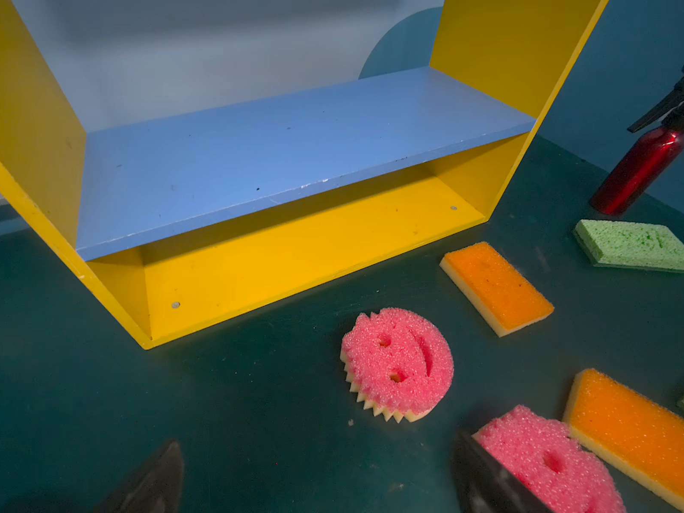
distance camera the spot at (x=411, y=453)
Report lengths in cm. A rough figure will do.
26 cm
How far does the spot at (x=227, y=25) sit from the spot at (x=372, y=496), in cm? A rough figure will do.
55 cm
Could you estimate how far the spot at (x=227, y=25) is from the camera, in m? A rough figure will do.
0.41 m
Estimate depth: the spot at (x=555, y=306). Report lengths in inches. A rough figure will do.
15 in
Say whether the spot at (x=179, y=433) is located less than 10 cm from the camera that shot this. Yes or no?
no
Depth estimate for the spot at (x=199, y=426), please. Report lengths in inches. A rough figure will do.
10 in
